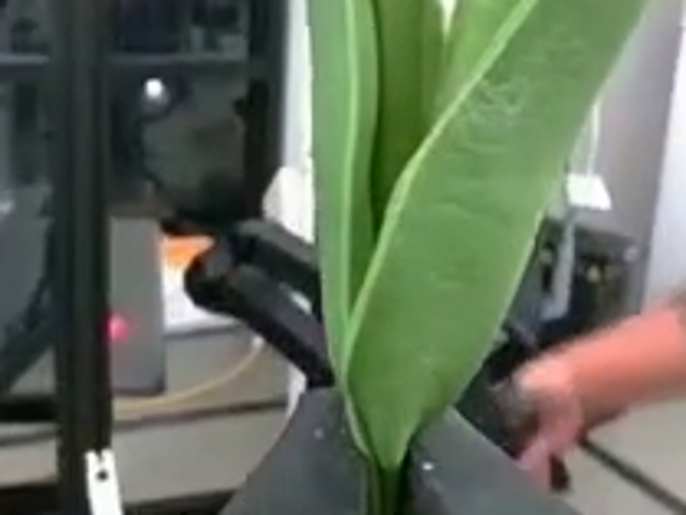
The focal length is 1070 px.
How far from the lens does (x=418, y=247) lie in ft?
0.317

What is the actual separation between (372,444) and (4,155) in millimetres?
3326

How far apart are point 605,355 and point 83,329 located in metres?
0.404

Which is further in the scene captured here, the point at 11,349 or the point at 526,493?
the point at 11,349

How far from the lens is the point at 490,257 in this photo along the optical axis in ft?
0.323

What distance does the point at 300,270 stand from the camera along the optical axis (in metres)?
0.993

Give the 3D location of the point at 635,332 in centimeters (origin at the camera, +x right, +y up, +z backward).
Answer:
(22.9, -6.0, -85.5)

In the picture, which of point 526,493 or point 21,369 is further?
point 21,369

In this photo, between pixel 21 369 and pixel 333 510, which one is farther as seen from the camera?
pixel 21 369

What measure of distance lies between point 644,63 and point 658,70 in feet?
0.152

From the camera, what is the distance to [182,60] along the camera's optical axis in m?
3.734

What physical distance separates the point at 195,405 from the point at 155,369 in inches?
75.62

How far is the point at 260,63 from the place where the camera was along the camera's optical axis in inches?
151.04

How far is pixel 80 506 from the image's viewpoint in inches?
32.69

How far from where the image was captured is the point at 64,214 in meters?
0.754

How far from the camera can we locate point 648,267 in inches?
133.61

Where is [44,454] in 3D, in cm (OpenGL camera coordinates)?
(-28.9, -19.0, -101.0)

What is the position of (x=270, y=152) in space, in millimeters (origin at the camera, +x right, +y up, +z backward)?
(-272, 385, -3904)

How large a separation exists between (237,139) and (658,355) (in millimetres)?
3193

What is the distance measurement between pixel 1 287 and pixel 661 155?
2.551 meters

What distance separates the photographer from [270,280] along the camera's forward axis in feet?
3.274
